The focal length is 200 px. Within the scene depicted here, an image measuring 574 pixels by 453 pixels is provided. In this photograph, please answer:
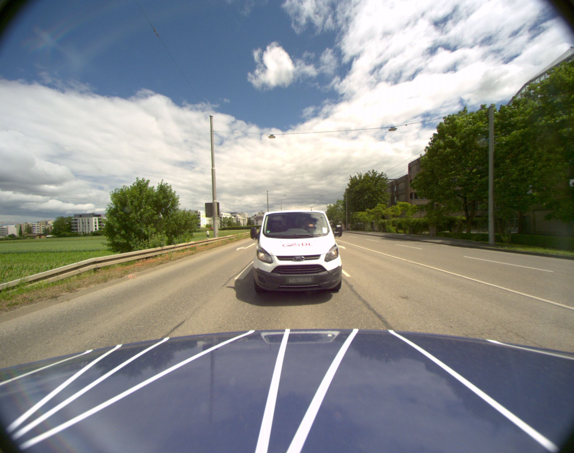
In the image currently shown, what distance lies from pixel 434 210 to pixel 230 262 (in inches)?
894

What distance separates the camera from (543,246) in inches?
551

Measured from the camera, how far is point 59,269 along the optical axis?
14.7m

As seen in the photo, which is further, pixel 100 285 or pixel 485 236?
pixel 485 236

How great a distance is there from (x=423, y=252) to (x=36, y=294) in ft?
49.4

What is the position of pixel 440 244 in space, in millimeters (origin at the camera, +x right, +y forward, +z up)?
(11478, 15168, -1180)

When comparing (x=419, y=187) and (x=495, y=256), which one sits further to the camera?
(x=419, y=187)

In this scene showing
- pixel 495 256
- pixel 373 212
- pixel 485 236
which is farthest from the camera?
pixel 373 212

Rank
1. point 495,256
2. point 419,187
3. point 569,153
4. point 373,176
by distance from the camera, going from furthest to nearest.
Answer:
point 373,176 > point 419,187 > point 569,153 > point 495,256

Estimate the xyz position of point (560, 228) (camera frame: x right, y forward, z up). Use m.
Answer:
(26.96, 19.95, 0.00)

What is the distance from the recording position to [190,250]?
11.3 m

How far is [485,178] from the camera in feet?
53.9

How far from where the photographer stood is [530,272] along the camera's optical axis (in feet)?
21.9

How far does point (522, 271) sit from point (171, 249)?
13770mm

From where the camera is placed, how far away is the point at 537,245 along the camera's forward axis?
1437cm

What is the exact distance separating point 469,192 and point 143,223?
23.9 metres

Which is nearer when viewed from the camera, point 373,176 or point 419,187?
point 419,187

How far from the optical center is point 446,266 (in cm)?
766

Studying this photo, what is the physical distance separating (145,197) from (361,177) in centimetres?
4797

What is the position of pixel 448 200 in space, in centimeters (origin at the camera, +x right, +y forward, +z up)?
(1786, 2252, 311)

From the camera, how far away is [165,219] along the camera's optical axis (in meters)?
9.52

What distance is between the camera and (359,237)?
24764 millimetres

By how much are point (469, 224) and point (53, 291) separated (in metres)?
30.3
